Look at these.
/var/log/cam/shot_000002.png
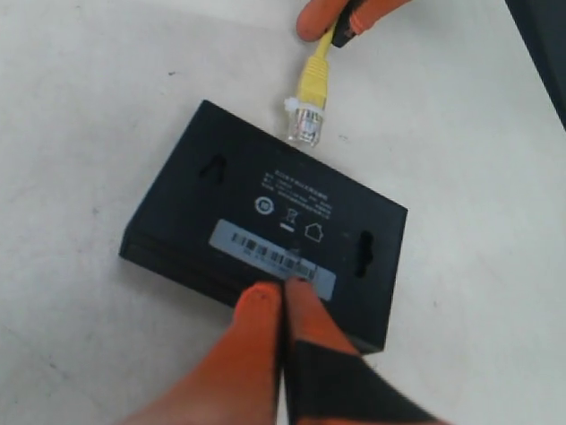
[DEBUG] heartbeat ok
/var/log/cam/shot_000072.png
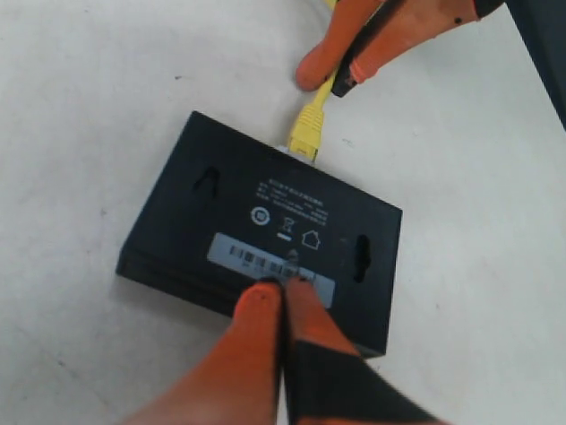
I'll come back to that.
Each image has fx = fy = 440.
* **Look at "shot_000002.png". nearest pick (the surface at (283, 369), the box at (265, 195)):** surface at (283, 369)
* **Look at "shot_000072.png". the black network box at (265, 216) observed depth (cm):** 13.1
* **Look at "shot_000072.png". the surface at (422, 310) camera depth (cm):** 17.0
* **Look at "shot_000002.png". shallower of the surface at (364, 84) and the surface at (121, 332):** surface at (121, 332)
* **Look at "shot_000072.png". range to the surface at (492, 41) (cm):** 27.1
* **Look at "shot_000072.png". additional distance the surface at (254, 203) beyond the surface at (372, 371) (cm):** 5.4
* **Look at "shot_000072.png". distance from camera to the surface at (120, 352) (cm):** 12.5
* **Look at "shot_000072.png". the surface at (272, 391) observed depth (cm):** 7.0
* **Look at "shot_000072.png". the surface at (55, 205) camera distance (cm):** 13.3
